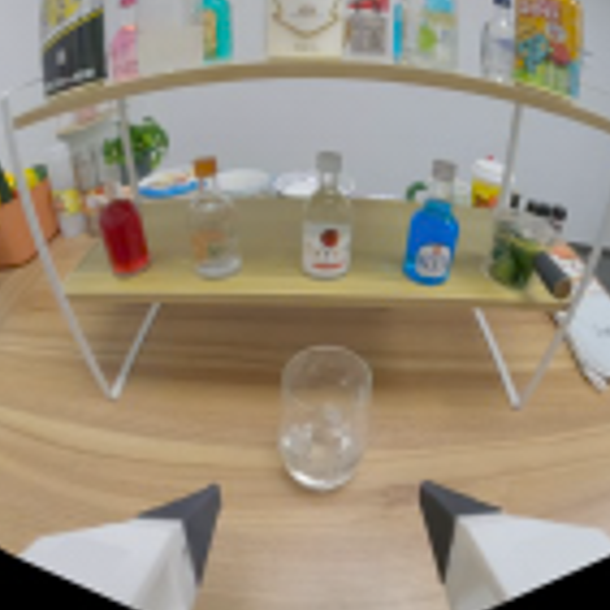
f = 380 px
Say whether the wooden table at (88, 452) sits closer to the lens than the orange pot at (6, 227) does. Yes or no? yes
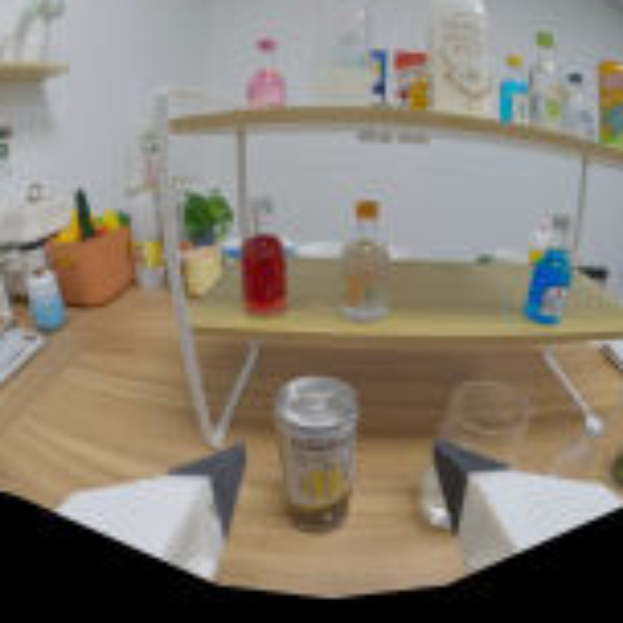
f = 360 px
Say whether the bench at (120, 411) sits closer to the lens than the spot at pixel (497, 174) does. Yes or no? yes
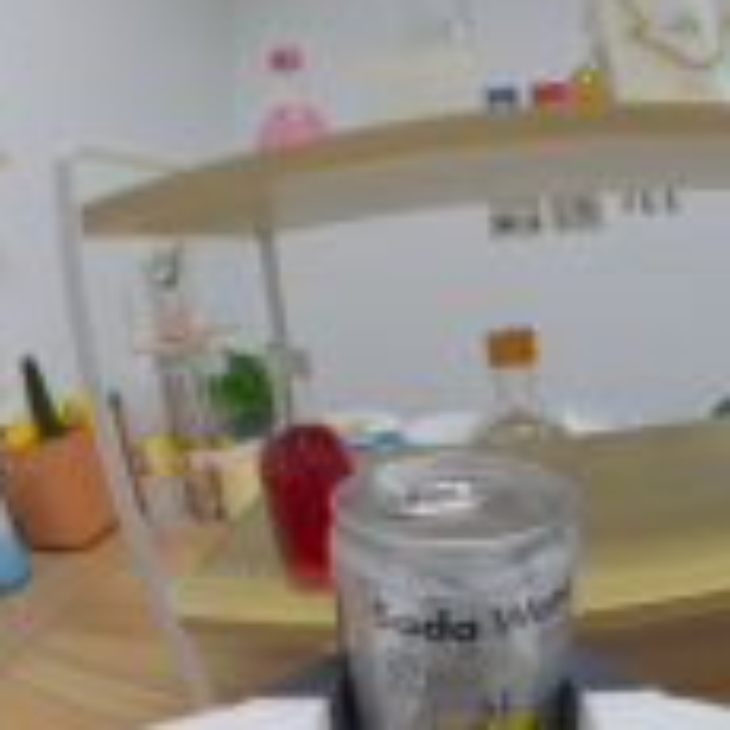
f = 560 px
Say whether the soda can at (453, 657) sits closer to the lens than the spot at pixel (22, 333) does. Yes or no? yes
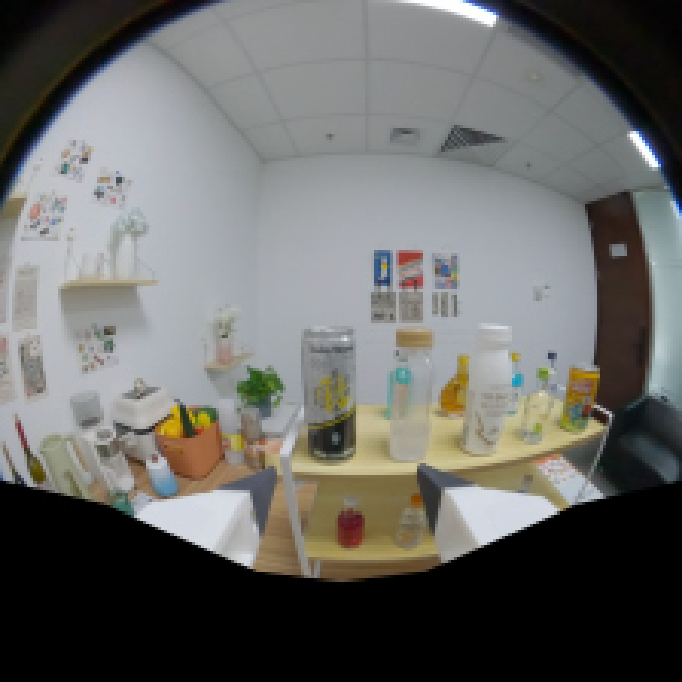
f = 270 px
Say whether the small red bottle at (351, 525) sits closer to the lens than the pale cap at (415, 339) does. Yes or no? no
